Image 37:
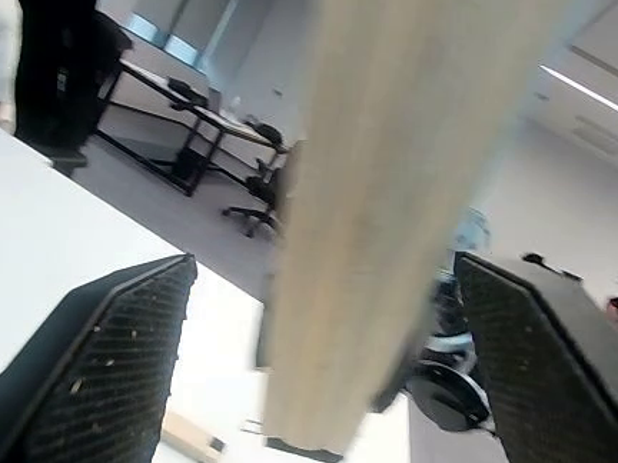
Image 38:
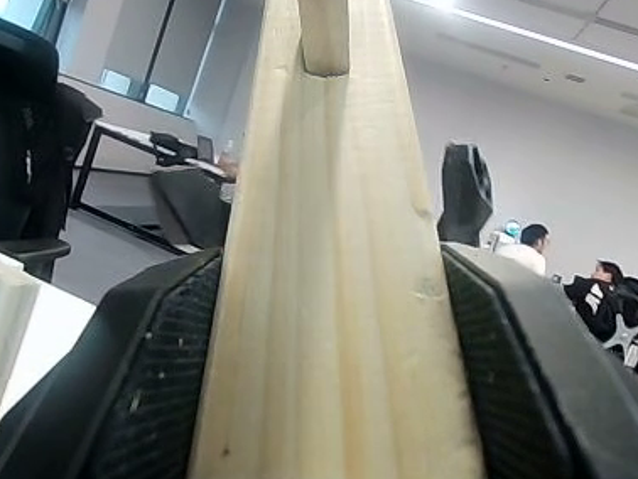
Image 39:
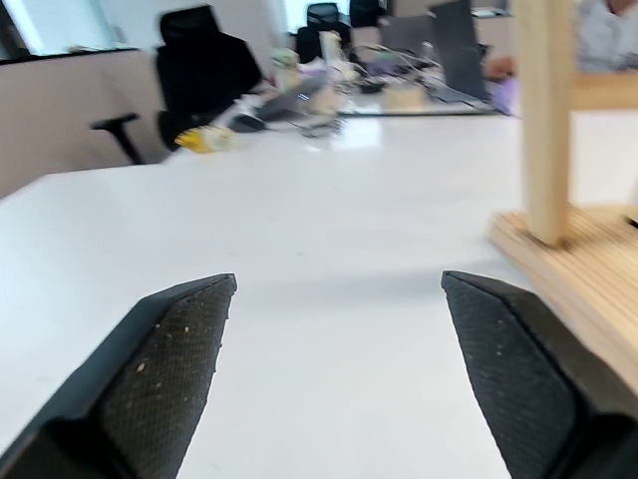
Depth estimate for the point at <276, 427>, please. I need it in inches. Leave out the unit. 6.7
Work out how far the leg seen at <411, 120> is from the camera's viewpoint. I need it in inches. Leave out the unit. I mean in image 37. 3.0
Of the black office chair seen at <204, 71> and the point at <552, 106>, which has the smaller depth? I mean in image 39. point at <552, 106>
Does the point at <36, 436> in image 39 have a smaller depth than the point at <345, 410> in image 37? Yes
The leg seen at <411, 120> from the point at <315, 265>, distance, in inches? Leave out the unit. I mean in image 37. 1.6
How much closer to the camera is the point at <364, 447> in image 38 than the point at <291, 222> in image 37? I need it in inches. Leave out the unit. 1.1
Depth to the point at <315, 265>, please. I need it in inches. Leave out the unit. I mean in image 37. 4.0
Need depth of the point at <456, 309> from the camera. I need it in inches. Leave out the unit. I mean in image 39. 3.6
